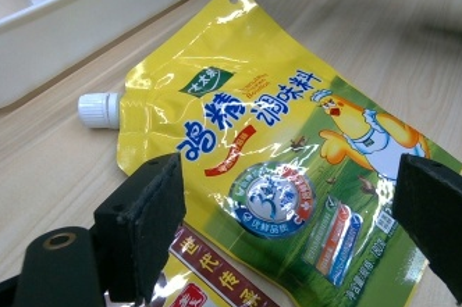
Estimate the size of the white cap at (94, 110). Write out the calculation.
Actual size ≈ 2.2 cm
Opposite edges: (78, 110), (118, 110)
Apparent size = 118 - 78 = 40 px
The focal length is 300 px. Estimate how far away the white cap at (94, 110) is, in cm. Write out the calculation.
Distance from the camera = focal length · actual size / apparent size = 300 · 2.2 / 40 = 16.5 cm
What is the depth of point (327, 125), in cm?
17.5
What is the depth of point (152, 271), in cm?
7.2
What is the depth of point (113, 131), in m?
0.181
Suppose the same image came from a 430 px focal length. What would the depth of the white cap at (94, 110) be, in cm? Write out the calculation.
Distance from the camera = focal length · actual size / apparent size = 430 · 2.2 / 40 = 23.7 cm
